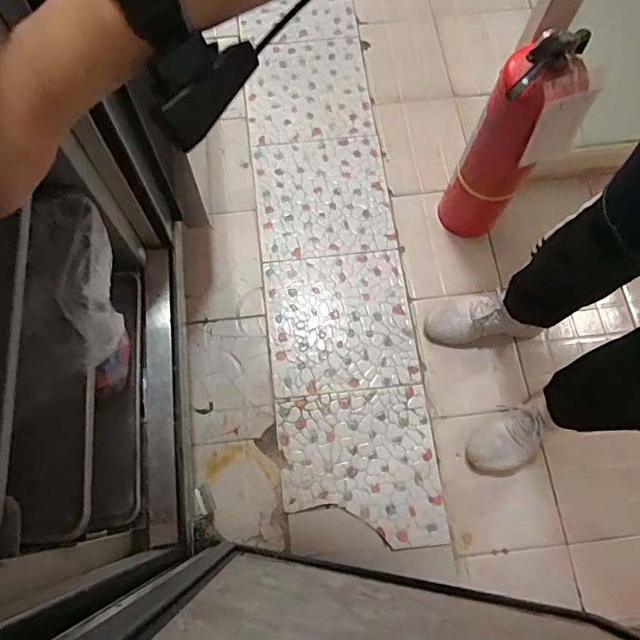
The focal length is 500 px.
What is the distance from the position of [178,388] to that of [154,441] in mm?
94

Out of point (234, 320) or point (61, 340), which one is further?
point (234, 320)

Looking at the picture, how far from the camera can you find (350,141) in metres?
1.184

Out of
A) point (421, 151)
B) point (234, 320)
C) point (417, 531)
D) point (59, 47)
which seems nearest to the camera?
point (59, 47)

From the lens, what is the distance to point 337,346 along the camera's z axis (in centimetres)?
102.6

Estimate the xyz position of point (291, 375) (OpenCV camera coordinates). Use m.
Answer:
(-0.057, 0.111, 0.999)

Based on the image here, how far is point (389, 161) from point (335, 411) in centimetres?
58.9

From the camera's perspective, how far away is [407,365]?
3.317 feet

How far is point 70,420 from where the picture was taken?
572 millimetres

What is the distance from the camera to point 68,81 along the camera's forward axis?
0.278 meters

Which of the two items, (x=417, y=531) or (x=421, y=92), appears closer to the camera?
(x=417, y=531)

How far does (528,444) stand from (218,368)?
59.9 cm

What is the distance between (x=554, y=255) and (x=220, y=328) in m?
0.622

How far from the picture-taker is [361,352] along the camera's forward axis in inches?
40.27

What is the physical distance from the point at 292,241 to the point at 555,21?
1.925ft

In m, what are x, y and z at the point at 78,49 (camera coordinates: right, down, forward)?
(-0.131, -0.147, 0.274)

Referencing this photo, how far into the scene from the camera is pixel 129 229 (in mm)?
810

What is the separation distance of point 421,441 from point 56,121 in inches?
32.69

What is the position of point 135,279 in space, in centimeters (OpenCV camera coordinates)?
(-30.0, -6.5, 80.6)

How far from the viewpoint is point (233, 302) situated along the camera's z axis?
1048 millimetres

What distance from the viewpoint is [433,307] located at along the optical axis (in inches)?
41.89

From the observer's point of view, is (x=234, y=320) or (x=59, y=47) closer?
(x=59, y=47)

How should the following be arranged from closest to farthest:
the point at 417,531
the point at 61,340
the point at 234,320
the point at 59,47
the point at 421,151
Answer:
the point at 59,47 < the point at 61,340 < the point at 417,531 < the point at 234,320 < the point at 421,151
